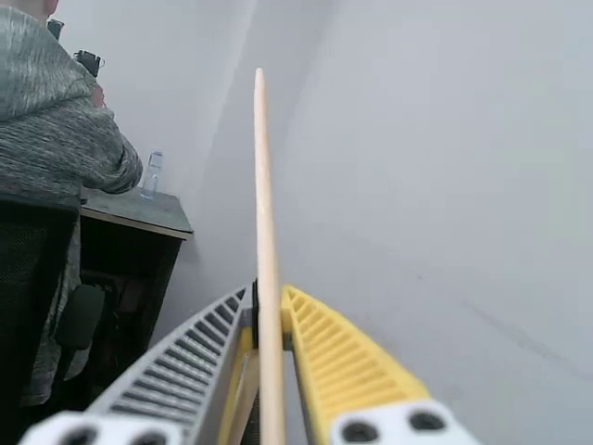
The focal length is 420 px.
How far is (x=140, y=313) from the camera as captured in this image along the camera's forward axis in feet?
4.695

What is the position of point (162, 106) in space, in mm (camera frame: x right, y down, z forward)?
(-437, -391, 1492)

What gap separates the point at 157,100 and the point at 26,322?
1056 mm

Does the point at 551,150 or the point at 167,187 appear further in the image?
the point at 167,187

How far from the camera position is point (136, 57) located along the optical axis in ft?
4.730

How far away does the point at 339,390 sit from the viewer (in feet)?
0.292

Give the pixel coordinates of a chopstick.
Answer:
(263,185)

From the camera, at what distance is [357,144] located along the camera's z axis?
0.911 metres

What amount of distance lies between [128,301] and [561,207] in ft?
4.164

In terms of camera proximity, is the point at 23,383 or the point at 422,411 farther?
the point at 23,383

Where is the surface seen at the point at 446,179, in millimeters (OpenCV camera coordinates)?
(269, -63, 712)

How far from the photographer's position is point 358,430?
75 millimetres

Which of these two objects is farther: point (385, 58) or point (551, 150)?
point (385, 58)

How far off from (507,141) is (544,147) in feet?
0.185

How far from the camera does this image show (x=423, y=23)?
0.787 metres

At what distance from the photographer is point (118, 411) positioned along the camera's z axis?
0.081 m

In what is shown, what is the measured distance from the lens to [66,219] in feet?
1.873

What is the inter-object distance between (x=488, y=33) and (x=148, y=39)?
45.08 inches
